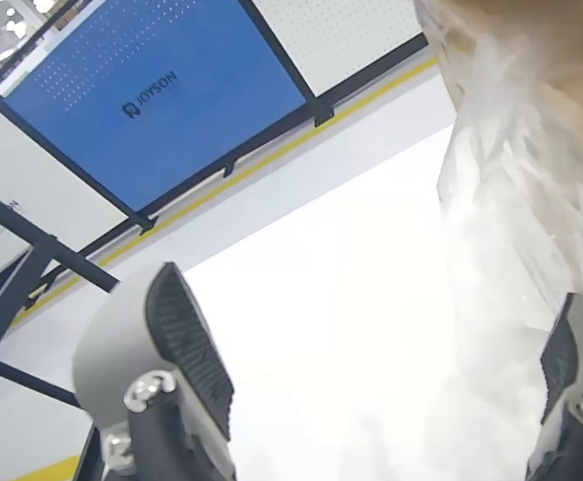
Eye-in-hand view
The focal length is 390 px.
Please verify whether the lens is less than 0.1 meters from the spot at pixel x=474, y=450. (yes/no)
No
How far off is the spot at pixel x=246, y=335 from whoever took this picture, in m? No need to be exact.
0.35 meters
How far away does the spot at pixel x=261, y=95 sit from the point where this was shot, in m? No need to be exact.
2.36 meters
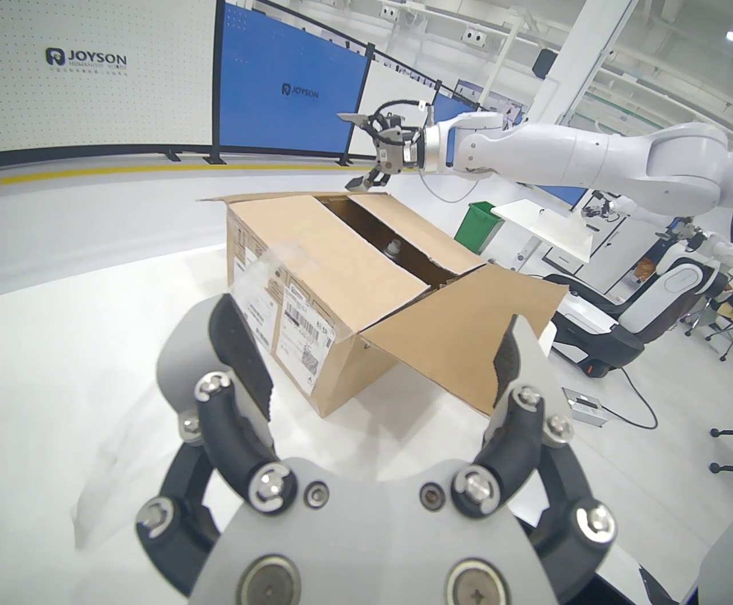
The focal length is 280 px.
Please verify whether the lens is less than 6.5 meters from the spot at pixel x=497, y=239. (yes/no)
Yes
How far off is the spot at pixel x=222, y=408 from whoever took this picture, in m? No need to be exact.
0.07 meters
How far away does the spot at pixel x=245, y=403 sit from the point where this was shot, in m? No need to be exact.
0.08 meters
